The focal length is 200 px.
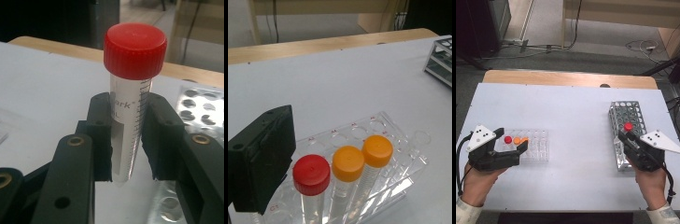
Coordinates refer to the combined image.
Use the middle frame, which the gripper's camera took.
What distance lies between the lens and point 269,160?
0.251 ft

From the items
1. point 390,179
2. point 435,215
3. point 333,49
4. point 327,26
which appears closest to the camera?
point 390,179

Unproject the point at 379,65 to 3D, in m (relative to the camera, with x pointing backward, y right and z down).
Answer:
(-0.446, 0.089, -0.105)

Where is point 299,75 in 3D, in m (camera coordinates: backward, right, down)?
(-0.392, -0.075, -0.070)

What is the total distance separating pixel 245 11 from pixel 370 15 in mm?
1333

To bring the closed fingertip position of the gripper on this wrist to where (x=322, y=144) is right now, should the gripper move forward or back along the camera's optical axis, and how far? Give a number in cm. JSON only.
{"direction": "forward", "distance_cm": 8.8}

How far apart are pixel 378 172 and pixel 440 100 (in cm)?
29.1

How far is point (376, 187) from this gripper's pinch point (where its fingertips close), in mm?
89

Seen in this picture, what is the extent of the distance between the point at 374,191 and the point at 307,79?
26.5 centimetres

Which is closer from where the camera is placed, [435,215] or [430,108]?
[435,215]

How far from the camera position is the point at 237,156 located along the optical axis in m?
0.064

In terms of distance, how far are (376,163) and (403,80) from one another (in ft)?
1.028

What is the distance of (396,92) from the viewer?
38.0 cm

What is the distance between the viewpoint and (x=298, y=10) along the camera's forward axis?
57.12 inches

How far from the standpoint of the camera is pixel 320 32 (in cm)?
202.5

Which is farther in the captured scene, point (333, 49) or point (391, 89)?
point (333, 49)

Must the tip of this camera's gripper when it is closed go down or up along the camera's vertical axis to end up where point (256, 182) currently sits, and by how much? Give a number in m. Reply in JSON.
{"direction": "down", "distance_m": 0.021}

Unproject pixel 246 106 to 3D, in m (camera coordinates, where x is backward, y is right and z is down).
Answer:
(-0.321, -0.141, -0.008)

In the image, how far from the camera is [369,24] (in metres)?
2.076

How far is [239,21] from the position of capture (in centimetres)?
206.5

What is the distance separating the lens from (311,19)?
7.276ft

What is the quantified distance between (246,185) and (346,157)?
0.232ft

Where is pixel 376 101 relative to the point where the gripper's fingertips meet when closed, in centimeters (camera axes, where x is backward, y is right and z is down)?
(-24.7, 4.4, -2.1)

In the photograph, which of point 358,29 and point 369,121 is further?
point 358,29

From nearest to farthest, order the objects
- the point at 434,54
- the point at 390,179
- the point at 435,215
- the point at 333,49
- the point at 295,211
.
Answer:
the point at 295,211, the point at 390,179, the point at 435,215, the point at 434,54, the point at 333,49

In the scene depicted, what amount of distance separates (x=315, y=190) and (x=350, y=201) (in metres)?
0.064

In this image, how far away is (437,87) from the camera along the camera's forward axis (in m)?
0.406
